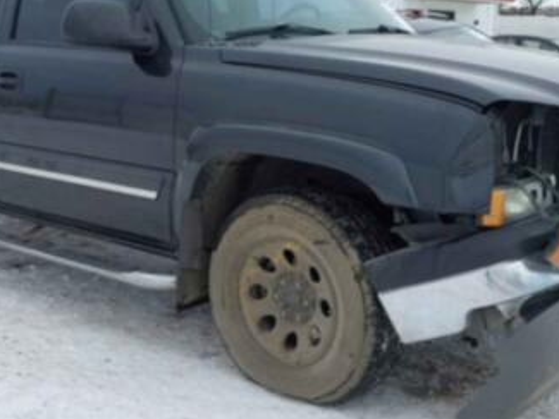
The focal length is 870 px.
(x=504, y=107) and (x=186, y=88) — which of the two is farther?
(x=186, y=88)

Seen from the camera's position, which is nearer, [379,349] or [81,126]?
[379,349]

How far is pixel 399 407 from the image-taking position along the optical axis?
348cm

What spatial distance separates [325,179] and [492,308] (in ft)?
2.74

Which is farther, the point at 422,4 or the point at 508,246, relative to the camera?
the point at 422,4

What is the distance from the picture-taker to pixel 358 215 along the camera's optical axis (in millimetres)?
3279

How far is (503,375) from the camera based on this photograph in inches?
115

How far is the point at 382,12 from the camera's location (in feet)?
14.7

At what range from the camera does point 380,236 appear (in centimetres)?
326

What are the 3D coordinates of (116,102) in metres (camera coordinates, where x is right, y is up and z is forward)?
(-0.72, 0.48, 3.81)

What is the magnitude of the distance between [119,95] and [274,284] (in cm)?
111

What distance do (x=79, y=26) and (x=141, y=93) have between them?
39 cm

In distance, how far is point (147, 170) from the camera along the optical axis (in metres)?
3.76

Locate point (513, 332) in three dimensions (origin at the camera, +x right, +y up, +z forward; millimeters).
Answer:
(784, -413, 2950)

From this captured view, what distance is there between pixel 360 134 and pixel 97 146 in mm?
1422

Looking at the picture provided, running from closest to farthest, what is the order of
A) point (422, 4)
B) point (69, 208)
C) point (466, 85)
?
point (466, 85) < point (69, 208) < point (422, 4)

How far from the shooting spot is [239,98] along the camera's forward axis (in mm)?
3370

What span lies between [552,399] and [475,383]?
32 cm

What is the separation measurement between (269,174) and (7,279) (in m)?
2.15

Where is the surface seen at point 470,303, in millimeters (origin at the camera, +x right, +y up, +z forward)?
(642, -316, 2955)

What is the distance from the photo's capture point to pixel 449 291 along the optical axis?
297 centimetres

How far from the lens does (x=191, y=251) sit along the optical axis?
3.64m

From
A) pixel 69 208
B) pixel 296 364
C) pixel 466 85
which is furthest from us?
pixel 69 208
